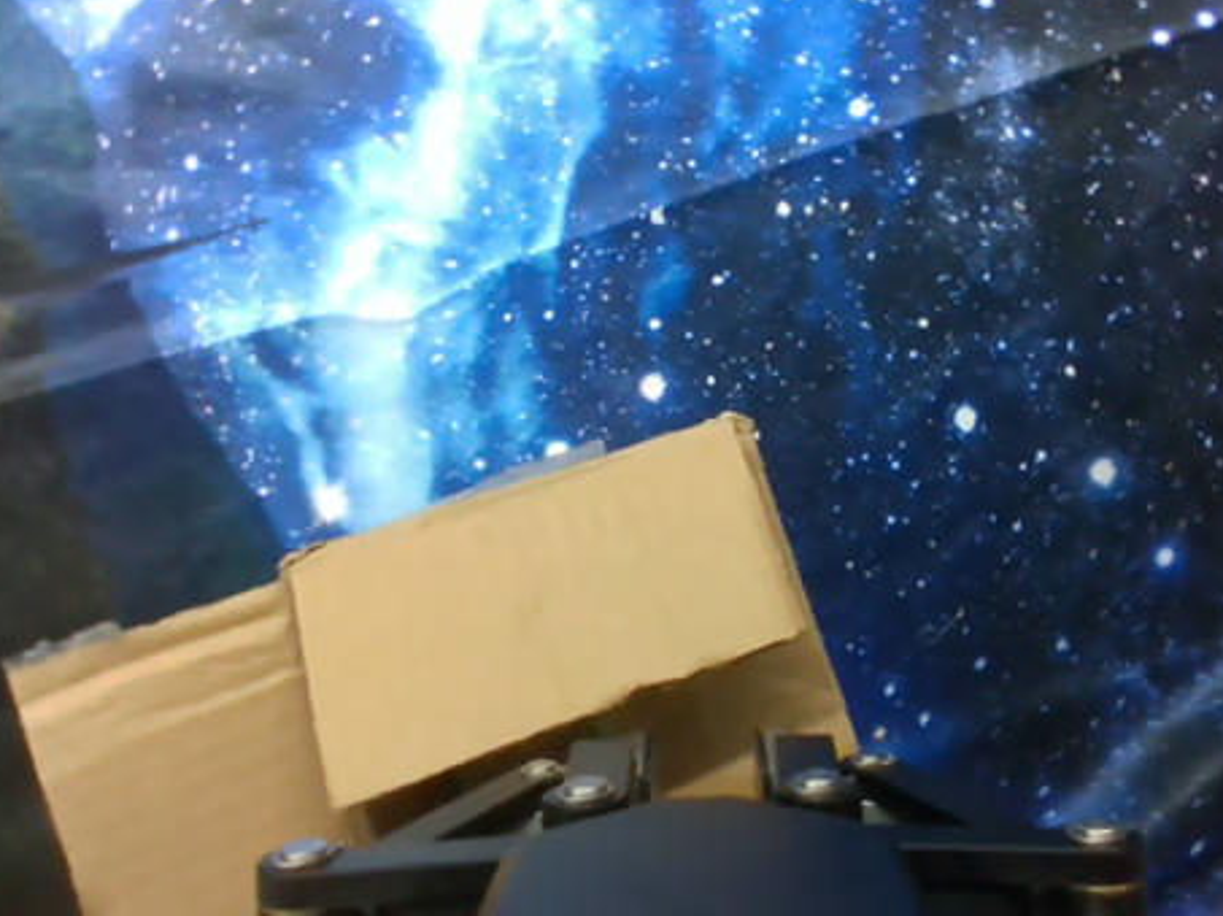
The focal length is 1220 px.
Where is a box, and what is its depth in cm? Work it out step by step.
Location: (581, 603)
Endpoints: (55, 820), (797, 586)
Size in pixels = sqrt((797 - 55)**2 + (820 - 586)**2) = 778 px
Physical size ~ 15.7 cm
Distance from the camera = focal length * physical size / size in pixels = 1220 * 15.7 / 778 = 24.6 cm
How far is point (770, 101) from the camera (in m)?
0.428
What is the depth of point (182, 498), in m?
0.405
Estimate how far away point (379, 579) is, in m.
0.272
